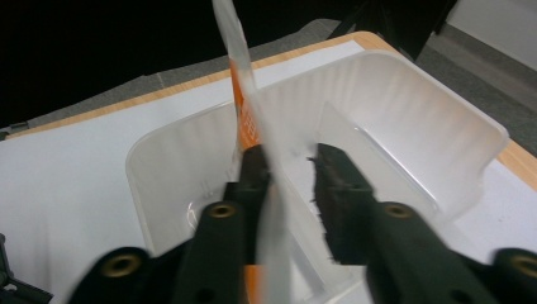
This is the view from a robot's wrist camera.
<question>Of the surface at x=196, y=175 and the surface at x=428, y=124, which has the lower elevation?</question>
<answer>the surface at x=196, y=175</answer>
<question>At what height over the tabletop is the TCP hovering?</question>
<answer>5.5 inches</answer>
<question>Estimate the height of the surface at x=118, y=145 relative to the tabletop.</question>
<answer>0.0 inches</answer>
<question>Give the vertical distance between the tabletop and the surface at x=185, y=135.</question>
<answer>3.1 inches</answer>
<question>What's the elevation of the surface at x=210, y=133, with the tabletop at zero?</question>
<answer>2.7 inches</answer>
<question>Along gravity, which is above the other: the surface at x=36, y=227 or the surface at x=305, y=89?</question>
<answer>the surface at x=305, y=89</answer>
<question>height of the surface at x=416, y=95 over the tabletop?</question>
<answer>2.9 inches</answer>
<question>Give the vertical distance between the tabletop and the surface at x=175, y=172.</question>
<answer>1.9 inches</answer>
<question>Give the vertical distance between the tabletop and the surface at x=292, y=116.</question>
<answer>2.0 inches</answer>
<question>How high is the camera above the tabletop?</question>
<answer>9.2 inches</answer>
